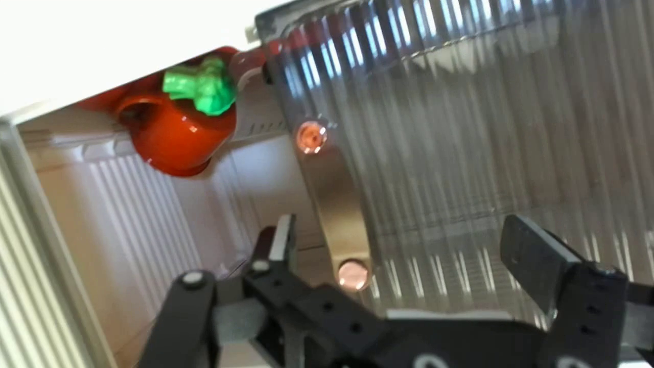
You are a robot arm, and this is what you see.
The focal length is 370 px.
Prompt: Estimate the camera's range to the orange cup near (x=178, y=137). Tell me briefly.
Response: Close to 360 mm.

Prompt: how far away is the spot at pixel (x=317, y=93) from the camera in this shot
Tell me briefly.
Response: Somewhere near 185 mm.

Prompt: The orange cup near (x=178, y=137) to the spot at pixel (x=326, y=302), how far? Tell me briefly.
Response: Roughly 313 mm.

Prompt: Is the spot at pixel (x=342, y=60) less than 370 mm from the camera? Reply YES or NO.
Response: YES

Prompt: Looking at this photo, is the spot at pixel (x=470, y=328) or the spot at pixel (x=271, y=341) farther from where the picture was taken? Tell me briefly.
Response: The spot at pixel (x=271, y=341), by depth.

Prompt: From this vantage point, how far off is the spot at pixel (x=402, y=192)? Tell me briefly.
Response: Roughly 191 mm from the viewpoint.

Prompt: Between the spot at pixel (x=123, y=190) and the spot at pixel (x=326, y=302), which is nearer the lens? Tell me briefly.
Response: The closer one is the spot at pixel (x=326, y=302).

